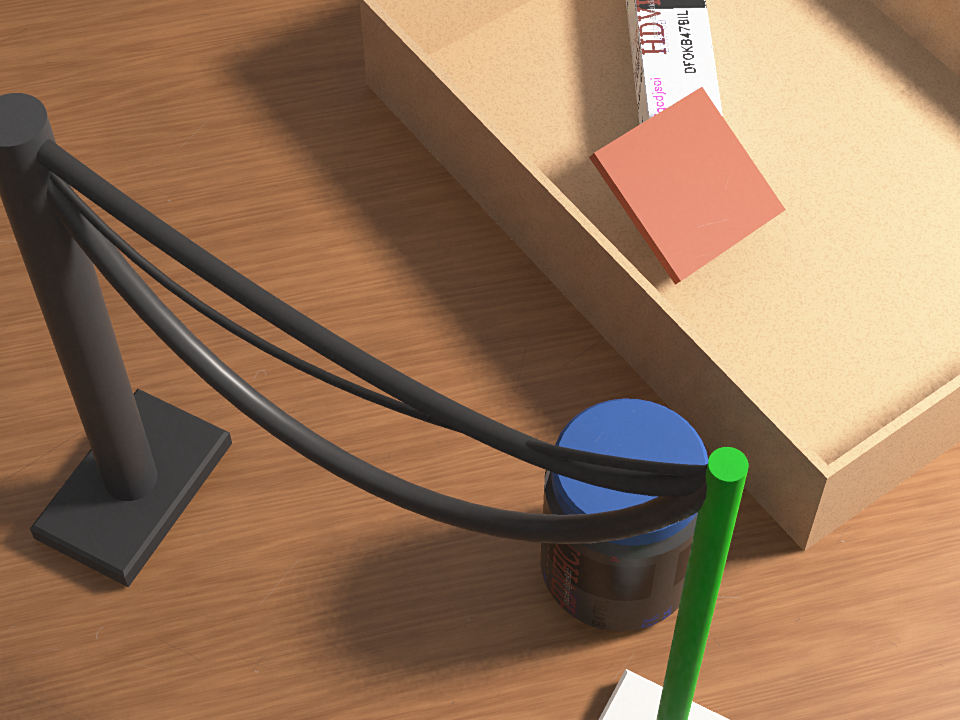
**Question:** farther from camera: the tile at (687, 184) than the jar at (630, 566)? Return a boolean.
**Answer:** true

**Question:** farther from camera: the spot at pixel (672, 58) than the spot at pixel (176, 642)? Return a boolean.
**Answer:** true

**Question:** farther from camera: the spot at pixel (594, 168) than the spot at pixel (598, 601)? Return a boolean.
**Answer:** true

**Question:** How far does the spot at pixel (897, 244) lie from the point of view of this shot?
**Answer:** approximately 1.022m

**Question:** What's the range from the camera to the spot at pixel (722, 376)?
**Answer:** approximately 0.892m

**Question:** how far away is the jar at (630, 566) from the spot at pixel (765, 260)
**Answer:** approximately 0.260m

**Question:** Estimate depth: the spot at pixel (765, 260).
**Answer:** approximately 1.016m

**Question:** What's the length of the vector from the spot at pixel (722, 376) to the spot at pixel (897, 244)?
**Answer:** approximately 0.191m

